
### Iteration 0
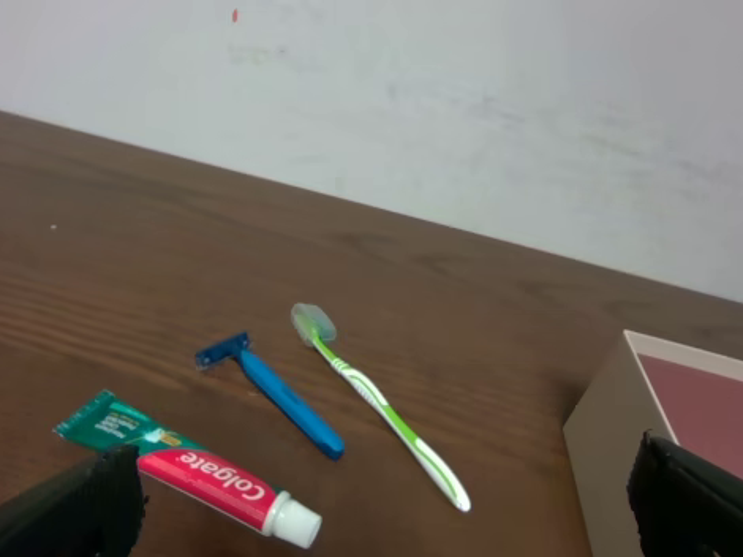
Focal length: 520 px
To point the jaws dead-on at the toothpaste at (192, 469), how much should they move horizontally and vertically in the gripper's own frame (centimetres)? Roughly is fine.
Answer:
left by 9, down by 12
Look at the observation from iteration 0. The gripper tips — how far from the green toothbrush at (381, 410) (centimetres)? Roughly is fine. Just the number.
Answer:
24
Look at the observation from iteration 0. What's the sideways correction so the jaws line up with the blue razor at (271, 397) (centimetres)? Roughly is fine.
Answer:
left by 7

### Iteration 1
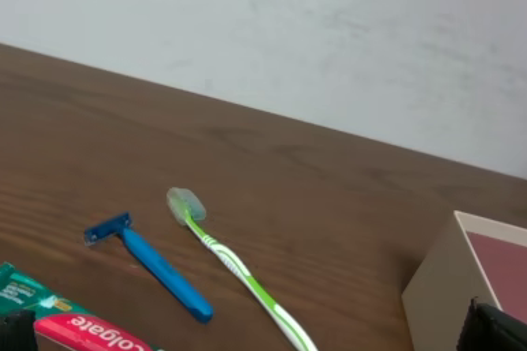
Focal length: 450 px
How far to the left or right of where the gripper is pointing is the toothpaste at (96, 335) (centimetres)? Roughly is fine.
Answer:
left by 8

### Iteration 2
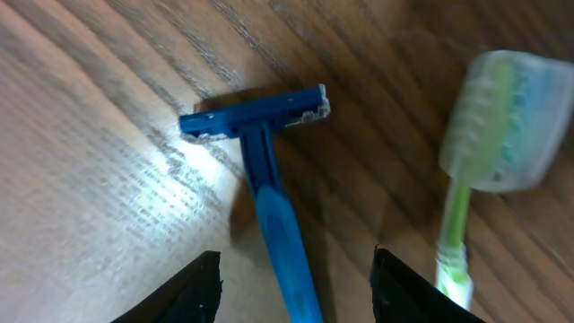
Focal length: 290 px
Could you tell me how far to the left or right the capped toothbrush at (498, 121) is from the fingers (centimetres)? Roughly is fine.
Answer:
right by 5
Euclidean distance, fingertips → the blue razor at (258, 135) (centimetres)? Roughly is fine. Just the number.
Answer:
4
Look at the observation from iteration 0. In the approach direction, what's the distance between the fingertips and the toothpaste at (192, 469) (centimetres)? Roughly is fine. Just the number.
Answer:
12

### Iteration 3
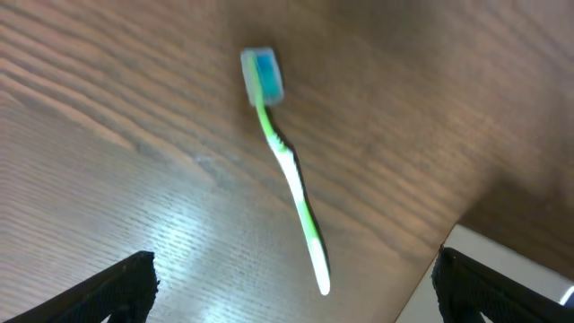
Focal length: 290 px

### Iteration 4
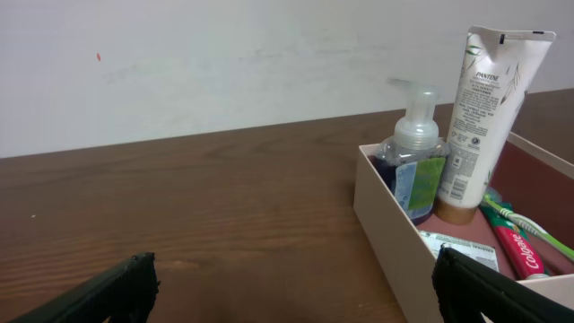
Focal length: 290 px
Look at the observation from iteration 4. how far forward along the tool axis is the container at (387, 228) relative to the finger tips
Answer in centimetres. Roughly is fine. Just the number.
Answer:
14
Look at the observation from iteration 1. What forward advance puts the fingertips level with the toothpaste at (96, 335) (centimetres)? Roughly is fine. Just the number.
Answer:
12
